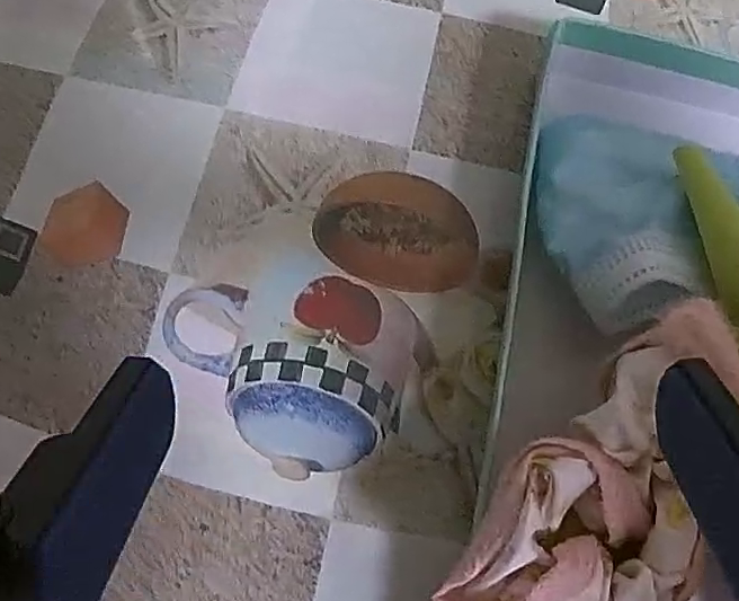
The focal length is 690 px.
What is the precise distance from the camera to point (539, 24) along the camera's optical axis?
0.801 feet

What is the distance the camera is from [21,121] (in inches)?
8.88

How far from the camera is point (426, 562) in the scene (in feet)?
0.640

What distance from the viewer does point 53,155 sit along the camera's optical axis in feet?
0.731

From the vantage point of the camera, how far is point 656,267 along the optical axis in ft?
0.564

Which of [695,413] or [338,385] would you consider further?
[338,385]

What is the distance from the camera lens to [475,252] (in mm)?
220

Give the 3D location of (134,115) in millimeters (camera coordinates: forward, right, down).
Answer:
(228, -84, -63)

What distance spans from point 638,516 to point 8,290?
20.1 centimetres

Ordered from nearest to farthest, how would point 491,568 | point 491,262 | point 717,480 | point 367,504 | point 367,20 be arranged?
point 717,480 → point 491,568 → point 367,504 → point 491,262 → point 367,20

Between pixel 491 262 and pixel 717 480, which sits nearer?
pixel 717 480

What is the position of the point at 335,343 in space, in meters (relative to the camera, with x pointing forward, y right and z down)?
(0.210, -0.010, 0.013)

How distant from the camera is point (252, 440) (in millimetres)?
203

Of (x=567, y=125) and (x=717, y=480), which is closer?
(x=717, y=480)

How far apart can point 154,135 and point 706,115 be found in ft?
0.663

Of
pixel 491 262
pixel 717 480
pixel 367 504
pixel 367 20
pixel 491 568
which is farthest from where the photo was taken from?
pixel 367 20

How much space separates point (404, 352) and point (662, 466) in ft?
0.282

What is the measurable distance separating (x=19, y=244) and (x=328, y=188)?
10.8 centimetres

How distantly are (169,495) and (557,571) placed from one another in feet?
0.371

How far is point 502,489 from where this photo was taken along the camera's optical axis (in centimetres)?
16.2

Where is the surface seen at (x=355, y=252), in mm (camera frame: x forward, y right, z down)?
(219, -4, -15)

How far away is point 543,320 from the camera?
21.1 cm

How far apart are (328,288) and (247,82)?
8.0 centimetres
